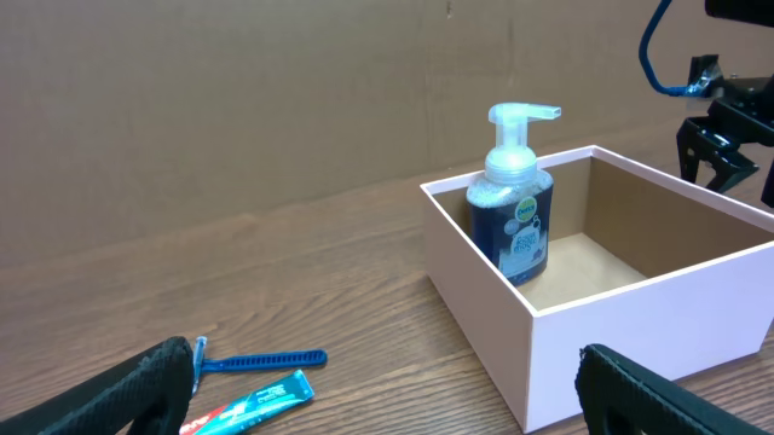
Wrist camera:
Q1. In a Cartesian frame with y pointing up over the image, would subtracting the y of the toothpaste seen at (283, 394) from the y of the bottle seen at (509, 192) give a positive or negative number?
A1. positive

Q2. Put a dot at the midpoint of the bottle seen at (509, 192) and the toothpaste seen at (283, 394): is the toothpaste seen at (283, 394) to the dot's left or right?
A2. left

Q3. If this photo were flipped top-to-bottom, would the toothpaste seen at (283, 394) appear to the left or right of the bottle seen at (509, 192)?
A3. left

